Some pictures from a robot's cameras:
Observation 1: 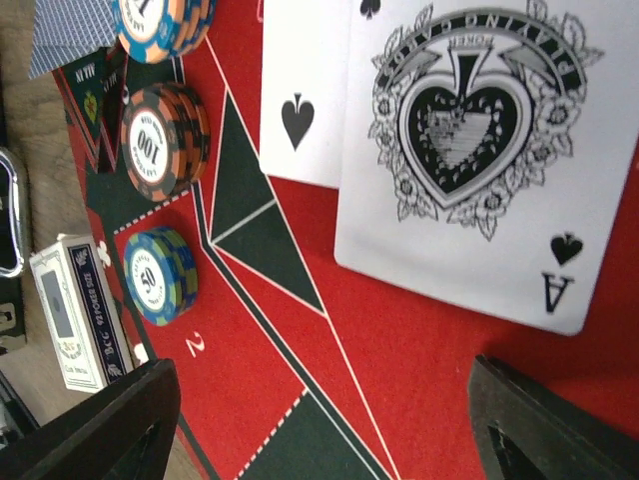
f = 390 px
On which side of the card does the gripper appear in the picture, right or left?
left

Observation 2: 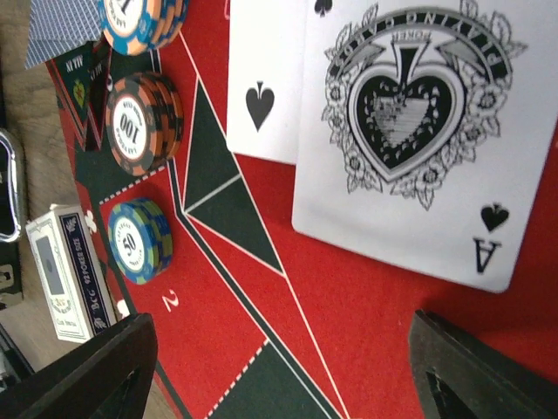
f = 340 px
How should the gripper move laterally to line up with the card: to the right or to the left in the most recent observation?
right

